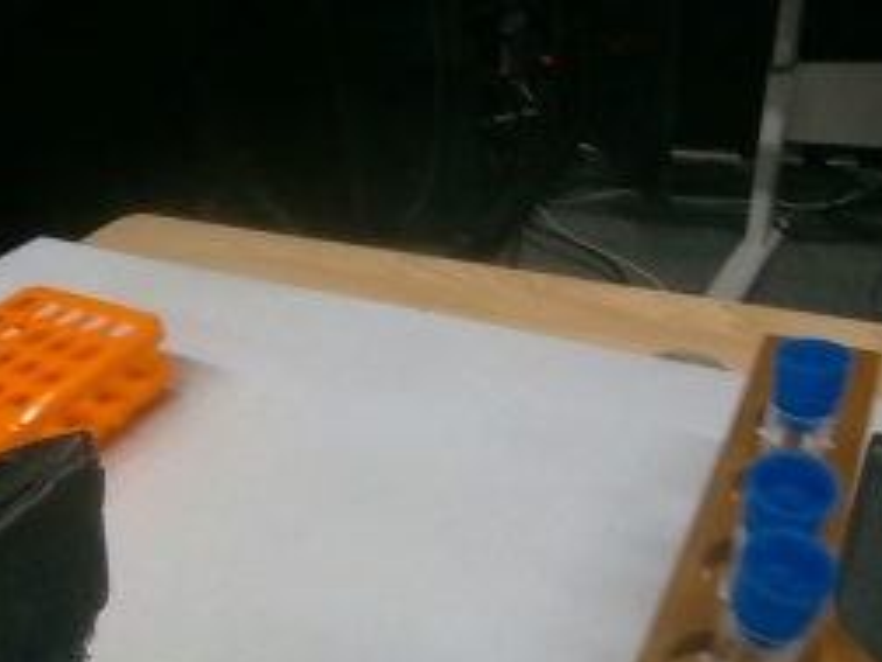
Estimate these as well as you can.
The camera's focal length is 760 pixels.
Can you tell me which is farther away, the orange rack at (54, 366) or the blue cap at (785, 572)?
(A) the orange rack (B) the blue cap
A
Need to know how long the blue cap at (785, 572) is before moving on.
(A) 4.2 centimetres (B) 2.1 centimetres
B
